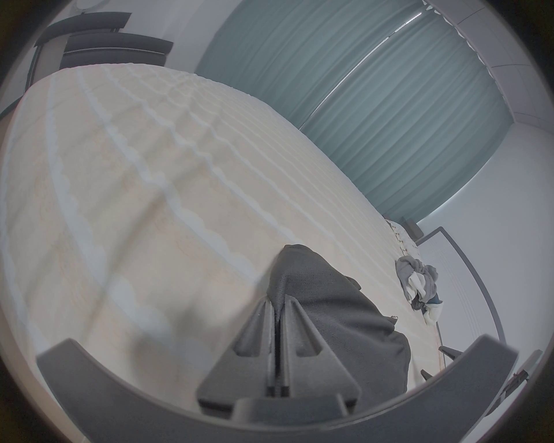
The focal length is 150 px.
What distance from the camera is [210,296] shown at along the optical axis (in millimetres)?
93

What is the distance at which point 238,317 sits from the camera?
95 millimetres

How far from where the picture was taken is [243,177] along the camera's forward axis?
0.663 ft

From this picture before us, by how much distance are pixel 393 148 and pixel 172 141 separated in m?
1.726

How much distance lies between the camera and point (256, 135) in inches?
13.63

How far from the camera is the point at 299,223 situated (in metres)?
0.221

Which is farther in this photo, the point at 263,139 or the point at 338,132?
the point at 338,132

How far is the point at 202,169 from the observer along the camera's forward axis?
0.159 m

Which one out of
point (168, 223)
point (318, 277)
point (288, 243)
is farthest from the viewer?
point (288, 243)

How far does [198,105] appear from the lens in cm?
25.5

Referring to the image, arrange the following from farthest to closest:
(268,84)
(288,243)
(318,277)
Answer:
1. (268,84)
2. (288,243)
3. (318,277)

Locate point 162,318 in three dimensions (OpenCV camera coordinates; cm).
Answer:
(-6.8, 5.7, 6.5)

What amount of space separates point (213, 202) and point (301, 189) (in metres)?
0.203

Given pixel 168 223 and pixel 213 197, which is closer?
pixel 168 223

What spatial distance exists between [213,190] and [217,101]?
15.29 inches

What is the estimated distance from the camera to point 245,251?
0.446ft

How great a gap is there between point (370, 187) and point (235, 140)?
1.599m

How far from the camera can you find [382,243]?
55.0 centimetres

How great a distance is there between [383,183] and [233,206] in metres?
1.712

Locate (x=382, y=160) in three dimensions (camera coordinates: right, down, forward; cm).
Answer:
(105.5, -61.0, 124.4)

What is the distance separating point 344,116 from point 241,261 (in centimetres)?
161.8

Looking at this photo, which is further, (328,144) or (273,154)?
(328,144)

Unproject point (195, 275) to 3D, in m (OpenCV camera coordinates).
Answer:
(-0.057, 0.038, 0.095)
